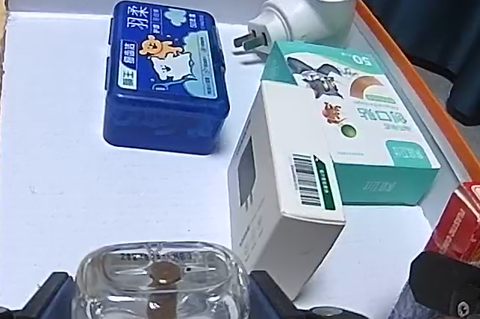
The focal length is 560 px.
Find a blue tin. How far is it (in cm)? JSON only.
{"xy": [163, 82], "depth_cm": 26.4}
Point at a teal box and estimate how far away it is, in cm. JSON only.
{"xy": [384, 159], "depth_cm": 25.9}
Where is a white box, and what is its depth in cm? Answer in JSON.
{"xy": [284, 192], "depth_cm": 19.1}
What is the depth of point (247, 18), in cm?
36.7
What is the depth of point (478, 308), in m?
0.129
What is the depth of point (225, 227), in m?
0.252
